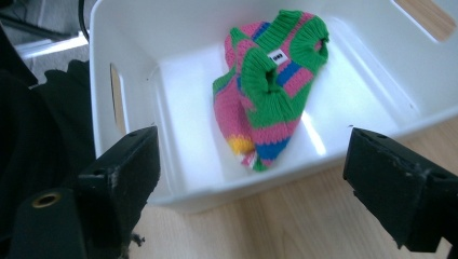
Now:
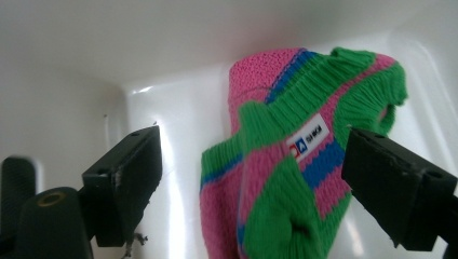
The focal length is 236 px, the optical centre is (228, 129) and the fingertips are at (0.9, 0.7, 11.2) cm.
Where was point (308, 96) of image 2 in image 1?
[271, 40]
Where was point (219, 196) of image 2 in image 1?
[224, 98]
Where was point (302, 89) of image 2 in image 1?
[267, 36]
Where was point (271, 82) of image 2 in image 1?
[249, 38]
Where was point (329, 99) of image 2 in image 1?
[284, 42]
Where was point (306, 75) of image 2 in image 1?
[267, 29]
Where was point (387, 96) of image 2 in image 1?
[316, 34]
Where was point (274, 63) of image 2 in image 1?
[249, 29]
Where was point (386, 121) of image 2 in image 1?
[322, 52]
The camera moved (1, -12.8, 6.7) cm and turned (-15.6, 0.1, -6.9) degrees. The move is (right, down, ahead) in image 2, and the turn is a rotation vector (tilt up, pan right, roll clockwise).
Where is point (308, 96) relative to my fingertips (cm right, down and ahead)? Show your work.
Same point in image 1: (271, 40)
Lens distortion: small
With the camera's turn undone = (271, 40) rotated by (15.6, -0.1, 6.9) degrees = (294, -37)
Parallax in y = -37 - 96 = -133 px
Pixels from centre = -37 - 129 = -166 px
Depth = (focal length × move down - pixels from centre × move ahead) / parallax = (236 × (-12.8) - (-166) × 6.7) / (-133) = (-3020.8 - (-1112.2)) / (-133) = -1908.6 / (-133) = 14.4 cm
Right of the camera = (x - centre x) × depth / focal length = (308 - 228) × 14.4 / 236 = 4.9 cm
Down from the camera = (y - centre y) × depth / focal length = (96 - 129) × 14.4 / 236 = -2.0 cm
Offset = (right, down, depth) - fingertips = (4.9, -2.0, 14.4) - (0.9, 0.7, 11.2) = (4.0, -2.7, 3.2) cm
If I closed now, would that point be between the fingertips? no
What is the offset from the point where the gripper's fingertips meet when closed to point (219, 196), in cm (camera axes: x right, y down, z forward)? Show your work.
Same point in image 1: (224, 98)
Lens distortion: small
With the camera's turn undone = (224, 98) rotated by (15.6, -0.1, 6.9) degrees = (231, 28)
Parallax in y = 28 - 196 = -168 px
Pixels from centre = 28 - 129 = -101 px
Depth = (focal length × move down - pixels from centre × move ahead) / parallax = (236 × (-12.8) - (-101) × 6.7) / (-168) = (-3020.8 - (-676.7)) / (-168) = -2344.1 / (-168) = 14.0 cm
Right of the camera = (x - centre x) × depth / focal length = (219 - 228) × 14.0 / 236 = -0.5 cm
Down from the camera = (y - centre y) × depth / focal length = (196 - 129) × 14.0 / 236 = 4.0 cm
Offset = (right, down, depth) - fingertips = (-0.5, 4.0, 14.0) - (0.9, 0.7, 11.2) = (-1.4, 3.3, 2.8) cm
If I closed now, would that point be between the fingertips? no
